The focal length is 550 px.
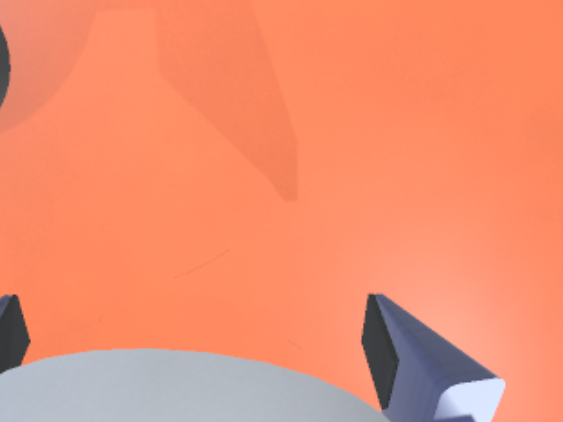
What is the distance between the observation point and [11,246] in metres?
0.145

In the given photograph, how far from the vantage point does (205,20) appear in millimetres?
124

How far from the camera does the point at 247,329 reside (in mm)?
164

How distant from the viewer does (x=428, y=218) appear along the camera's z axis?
15.4cm

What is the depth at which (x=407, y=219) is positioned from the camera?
0.153 m

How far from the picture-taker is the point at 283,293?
0.524 ft

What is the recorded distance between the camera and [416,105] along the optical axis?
0.139m

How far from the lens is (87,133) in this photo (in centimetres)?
13.3

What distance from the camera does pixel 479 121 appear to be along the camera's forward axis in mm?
142
